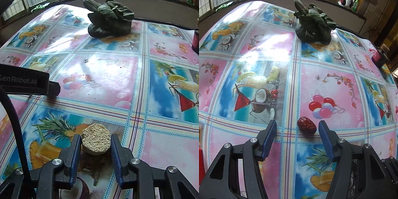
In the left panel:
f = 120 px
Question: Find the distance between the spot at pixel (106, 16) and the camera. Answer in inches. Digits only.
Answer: 11.1

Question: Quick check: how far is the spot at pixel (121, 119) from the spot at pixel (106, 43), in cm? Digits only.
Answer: 20.9

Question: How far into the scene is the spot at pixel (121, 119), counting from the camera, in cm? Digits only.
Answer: 14.3

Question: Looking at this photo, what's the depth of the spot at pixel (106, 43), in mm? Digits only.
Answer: 279

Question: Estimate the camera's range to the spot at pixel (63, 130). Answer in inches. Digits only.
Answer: 5.6

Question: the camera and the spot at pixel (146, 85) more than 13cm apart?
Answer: Yes

